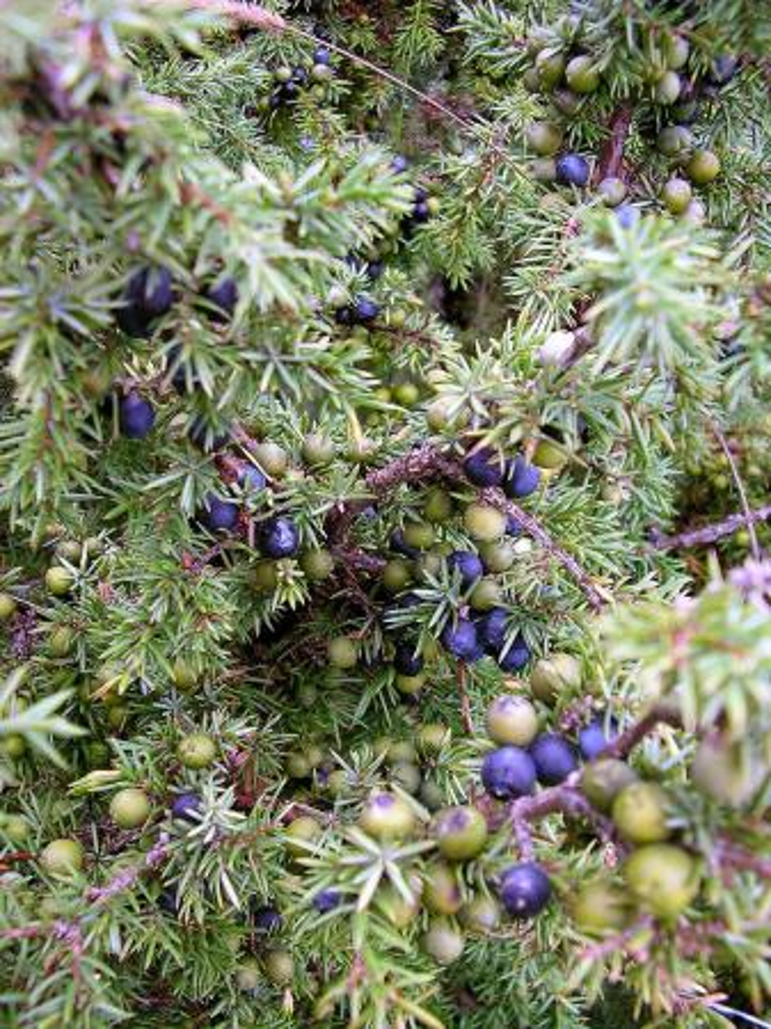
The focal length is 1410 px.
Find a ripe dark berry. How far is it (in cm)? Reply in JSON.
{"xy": [145, 300], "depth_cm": 19.1}
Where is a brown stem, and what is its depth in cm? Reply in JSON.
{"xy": [550, 545], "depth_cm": 24.4}
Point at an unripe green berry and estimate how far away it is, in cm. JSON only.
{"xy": [641, 812], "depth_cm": 16.9}
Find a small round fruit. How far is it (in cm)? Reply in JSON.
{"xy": [662, 879], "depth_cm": 16.5}
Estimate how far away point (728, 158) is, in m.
0.30
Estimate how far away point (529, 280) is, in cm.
29.8
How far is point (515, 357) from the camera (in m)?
0.24
